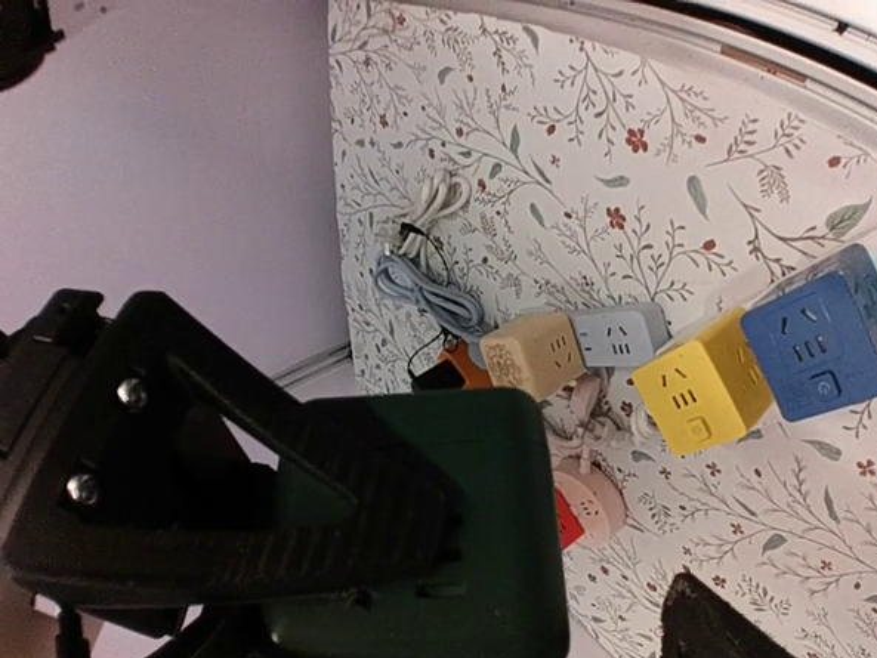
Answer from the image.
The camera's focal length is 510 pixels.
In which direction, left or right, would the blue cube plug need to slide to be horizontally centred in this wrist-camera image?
left
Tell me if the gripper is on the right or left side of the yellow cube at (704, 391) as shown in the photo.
left
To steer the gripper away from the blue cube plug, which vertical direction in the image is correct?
down
